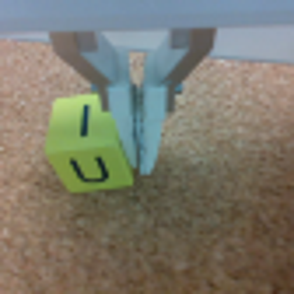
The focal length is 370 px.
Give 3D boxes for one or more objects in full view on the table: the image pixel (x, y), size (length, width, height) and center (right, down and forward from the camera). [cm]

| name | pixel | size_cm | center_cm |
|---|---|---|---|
| yellow-green letter cube | [82, 145] | [3.4, 3.0, 4.2] | [-2.6, 0.0, 18.0] |

